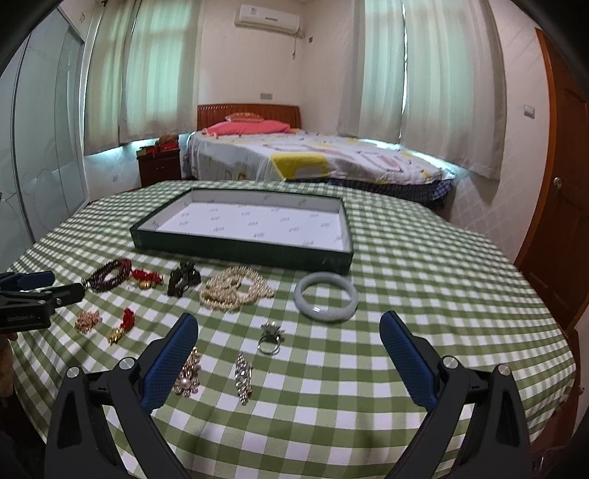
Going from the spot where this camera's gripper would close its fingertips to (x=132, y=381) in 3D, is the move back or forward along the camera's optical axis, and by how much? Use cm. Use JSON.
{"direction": "back", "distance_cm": 7.5}

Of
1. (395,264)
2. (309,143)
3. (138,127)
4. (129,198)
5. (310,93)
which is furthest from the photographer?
(310,93)

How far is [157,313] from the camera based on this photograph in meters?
0.206

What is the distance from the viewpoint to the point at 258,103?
2.397 meters

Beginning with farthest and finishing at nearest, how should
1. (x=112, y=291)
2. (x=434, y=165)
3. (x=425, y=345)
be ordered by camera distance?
(x=434, y=165) → (x=112, y=291) → (x=425, y=345)

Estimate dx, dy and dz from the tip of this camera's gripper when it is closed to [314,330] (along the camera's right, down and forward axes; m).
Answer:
(0.025, 0.036, 0.075)

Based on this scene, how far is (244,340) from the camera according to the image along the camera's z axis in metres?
0.191

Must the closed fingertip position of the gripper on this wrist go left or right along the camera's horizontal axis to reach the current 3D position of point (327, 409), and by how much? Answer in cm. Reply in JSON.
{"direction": "right", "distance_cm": 2.8}

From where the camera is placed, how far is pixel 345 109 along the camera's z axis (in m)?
1.916

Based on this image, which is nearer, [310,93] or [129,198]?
[129,198]

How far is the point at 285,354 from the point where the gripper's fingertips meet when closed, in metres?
0.072

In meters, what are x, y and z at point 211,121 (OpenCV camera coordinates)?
(-0.875, -1.527, 2.185)

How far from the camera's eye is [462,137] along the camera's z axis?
41.87 inches

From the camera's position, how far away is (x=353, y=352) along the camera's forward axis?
181 mm

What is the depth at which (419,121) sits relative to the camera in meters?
1.304

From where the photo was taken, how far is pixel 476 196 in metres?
1.153

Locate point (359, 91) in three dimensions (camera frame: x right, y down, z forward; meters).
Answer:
(0.687, -1.547, 1.670)

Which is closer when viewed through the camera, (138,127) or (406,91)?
(406,91)

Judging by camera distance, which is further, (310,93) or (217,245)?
(310,93)

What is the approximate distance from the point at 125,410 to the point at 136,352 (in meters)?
0.158

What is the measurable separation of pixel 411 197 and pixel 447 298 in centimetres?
108.2

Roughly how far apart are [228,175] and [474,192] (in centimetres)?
164.1

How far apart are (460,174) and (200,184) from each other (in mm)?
1692

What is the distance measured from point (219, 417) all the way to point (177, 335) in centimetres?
9.0

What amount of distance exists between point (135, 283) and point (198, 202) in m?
0.282

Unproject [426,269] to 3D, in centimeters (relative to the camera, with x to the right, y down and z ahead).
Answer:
(21.0, 2.5, 29.5)

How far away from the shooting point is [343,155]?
0.869 metres
